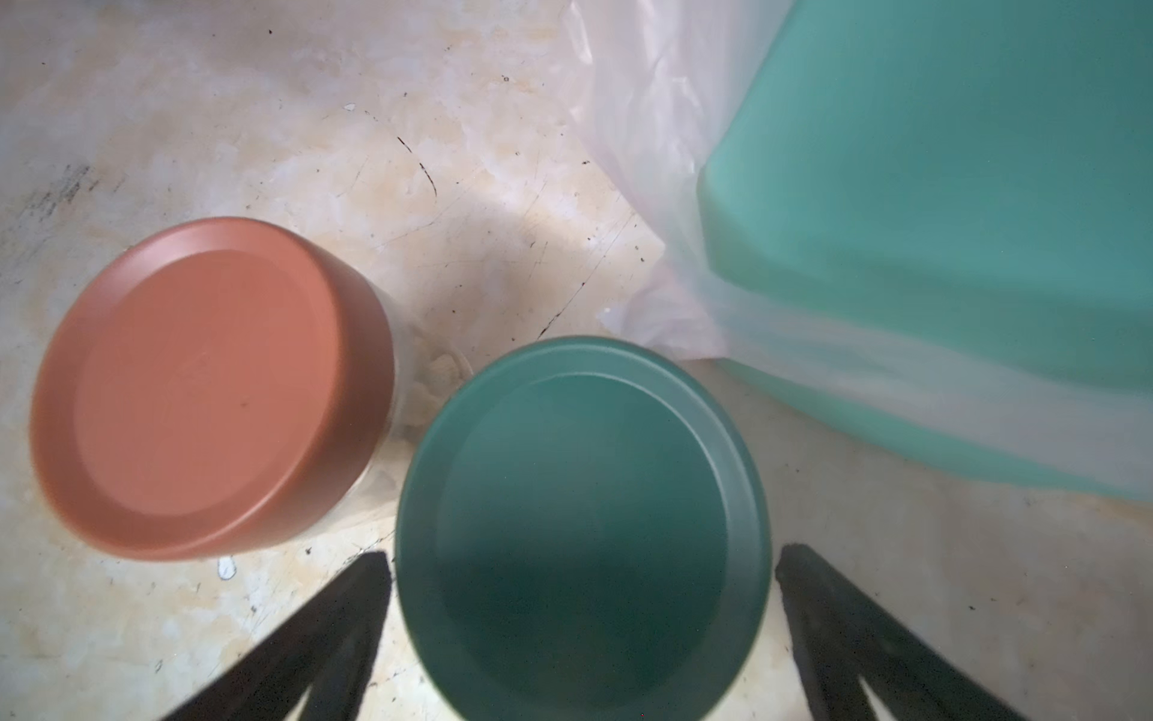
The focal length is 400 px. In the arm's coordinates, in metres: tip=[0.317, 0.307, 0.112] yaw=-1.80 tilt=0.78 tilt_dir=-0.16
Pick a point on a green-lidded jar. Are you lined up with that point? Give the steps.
Green-lidded jar: pixel (581, 518)
Where the gripper would land if lowered straight down: (582, 585)
Offset right in the image ≈ 0.000 m
Offset up in the image ≈ 0.013 m
Image right, in the arm's axes = (cos(yaw), sin(yaw)) = (cos(-1.80), sin(-1.80)) = (-0.227, -0.974)
Image up, in the arm's axes = (-sin(yaw), cos(yaw)) = (0.974, -0.227)
Move = offset right × image right + offset up × image up = 0.000 × (-0.227, -0.974) + 0.013 × (0.974, -0.227) = (0.013, -0.003) m
Target = tip + move = (0.317, 0.307) + (0.013, -0.003) = (0.330, 0.304) m
Distance to move = √(0.013² + (-0.003)²) = 0.013 m
Lined up (within 0.02 m)? 0.013 < 0.02, so yes
